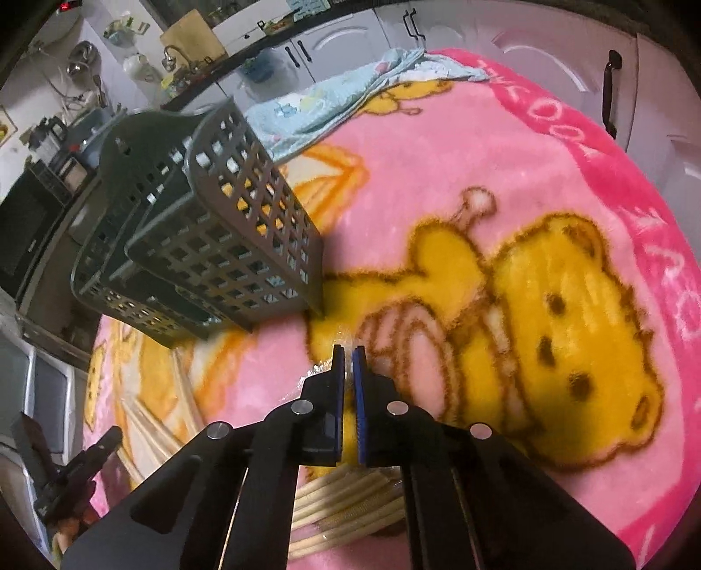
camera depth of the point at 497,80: 0.229 meters.
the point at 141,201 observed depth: 0.150 meters.
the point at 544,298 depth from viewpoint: 0.115 meters.
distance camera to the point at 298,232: 0.159 meters.
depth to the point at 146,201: 0.153 meters.
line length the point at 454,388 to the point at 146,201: 0.236 meters.
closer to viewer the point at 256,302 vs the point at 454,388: The point at 454,388.
